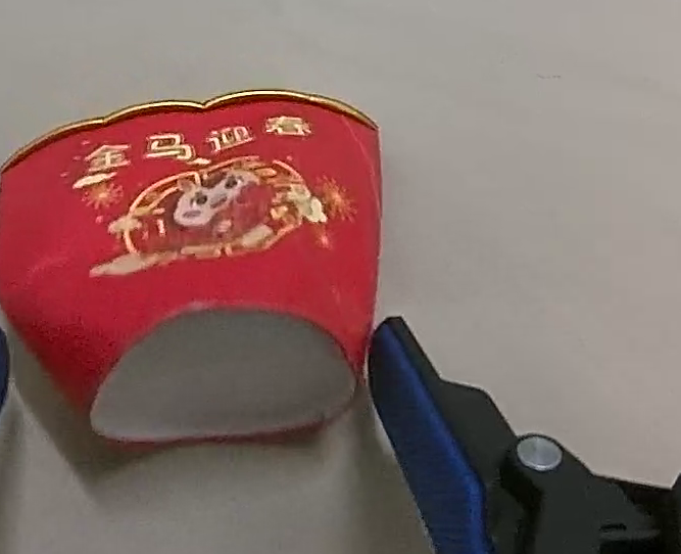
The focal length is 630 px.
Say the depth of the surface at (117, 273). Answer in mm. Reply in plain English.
The distance between the camera and the surface at (117, 273) comes out to 100 millimetres.
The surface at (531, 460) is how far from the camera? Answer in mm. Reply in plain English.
The surface at (531, 460) is at a depth of 83 millimetres.
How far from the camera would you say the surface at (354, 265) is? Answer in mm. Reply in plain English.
The surface at (354, 265) lies at roughly 117 millimetres from the camera.
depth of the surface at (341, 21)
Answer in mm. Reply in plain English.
The z-distance from the camera to the surface at (341, 21) is 201 millimetres.
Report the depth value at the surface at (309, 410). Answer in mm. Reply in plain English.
The distance from the camera to the surface at (309, 410) is 120 millimetres.
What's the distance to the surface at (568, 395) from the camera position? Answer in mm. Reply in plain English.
The surface at (568, 395) has a depth from the camera of 137 millimetres.
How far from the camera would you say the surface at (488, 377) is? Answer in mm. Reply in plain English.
The estimated depth of the surface at (488, 377) from the camera is 139 millimetres.
